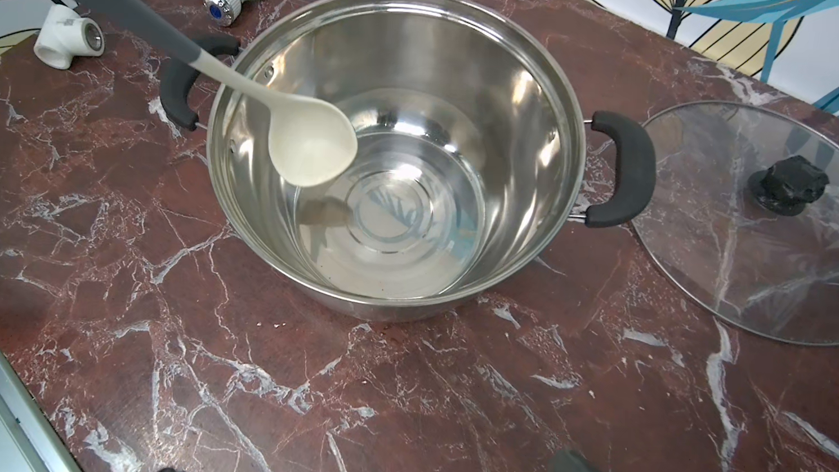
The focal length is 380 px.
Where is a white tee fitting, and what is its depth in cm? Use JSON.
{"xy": [70, 36], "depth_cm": 43.9}
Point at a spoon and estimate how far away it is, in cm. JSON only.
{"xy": [310, 132], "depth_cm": 32.6}
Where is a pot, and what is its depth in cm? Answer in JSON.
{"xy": [453, 198], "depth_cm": 37.0}
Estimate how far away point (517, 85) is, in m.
0.305
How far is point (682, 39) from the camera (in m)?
0.474
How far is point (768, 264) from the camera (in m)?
0.340
